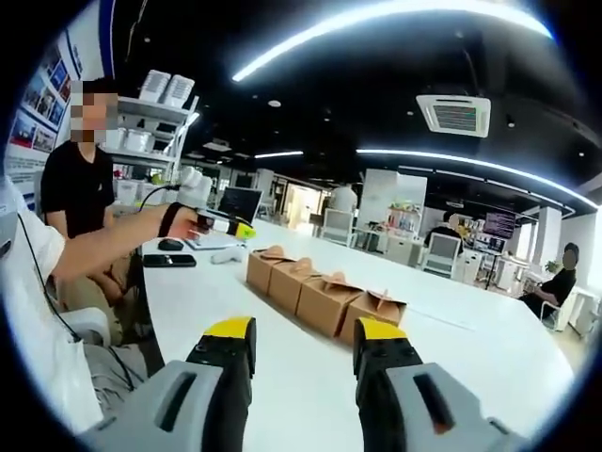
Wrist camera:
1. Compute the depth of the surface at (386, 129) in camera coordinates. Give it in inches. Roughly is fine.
121 in
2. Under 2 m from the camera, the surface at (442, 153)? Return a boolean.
False
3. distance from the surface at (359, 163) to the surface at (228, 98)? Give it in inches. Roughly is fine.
152 in
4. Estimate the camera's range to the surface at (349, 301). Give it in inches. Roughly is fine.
13 in
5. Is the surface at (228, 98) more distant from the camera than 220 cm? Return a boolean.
True
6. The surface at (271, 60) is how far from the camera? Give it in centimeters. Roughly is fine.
185 cm
